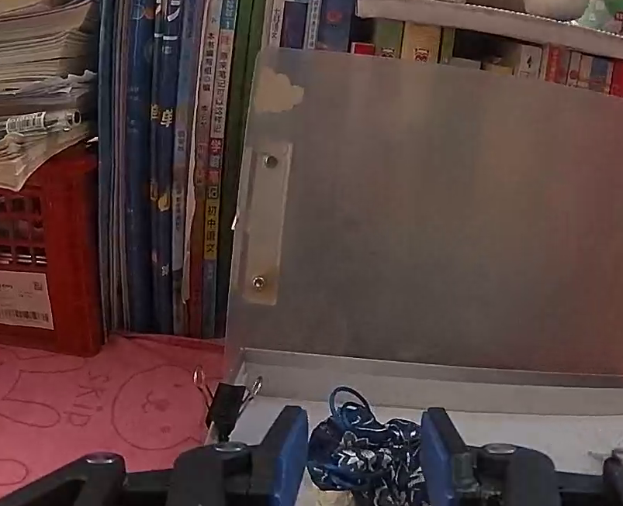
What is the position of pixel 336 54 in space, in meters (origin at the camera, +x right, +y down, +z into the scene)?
(0.014, -0.122, 0.342)

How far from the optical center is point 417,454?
0.772 feet

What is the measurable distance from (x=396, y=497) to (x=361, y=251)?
166 mm

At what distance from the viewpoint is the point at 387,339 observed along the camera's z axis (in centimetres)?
35.8

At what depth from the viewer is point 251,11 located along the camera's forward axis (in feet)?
1.109

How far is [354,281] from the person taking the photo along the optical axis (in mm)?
356

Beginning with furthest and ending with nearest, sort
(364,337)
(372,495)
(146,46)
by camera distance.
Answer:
(364,337) > (146,46) > (372,495)

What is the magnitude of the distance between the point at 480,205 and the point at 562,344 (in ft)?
0.352

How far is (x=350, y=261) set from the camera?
1.164 ft

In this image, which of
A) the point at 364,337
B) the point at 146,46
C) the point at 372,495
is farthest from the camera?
the point at 364,337

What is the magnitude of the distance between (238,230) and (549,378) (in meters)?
0.213

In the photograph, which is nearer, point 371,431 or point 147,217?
point 371,431

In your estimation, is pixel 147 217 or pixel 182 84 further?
pixel 147 217

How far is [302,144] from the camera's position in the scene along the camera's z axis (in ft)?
1.142

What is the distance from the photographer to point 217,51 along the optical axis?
33.5 cm

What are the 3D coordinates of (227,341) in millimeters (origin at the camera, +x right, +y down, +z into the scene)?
(-52, 54, 352)

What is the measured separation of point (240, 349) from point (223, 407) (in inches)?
2.23

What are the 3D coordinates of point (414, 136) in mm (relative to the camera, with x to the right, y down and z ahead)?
(62, -72, 348)

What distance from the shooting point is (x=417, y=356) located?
359mm

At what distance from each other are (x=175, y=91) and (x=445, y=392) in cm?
24.4

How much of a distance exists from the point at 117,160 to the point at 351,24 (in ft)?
0.555

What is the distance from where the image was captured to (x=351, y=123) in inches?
13.68

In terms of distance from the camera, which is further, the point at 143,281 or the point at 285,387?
the point at 143,281
